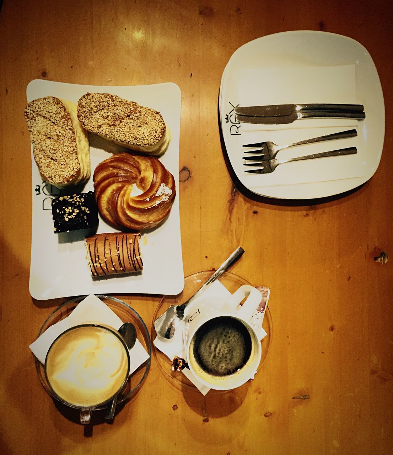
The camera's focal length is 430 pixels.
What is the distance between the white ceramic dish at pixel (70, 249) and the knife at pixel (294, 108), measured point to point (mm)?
353 millimetres
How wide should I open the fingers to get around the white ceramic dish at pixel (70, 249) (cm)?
19.9 centimetres
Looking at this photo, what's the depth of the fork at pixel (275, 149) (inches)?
22.9 inches
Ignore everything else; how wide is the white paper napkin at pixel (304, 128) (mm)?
170 millimetres
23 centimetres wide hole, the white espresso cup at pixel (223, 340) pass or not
Yep
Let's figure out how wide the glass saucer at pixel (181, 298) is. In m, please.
0.152 metres
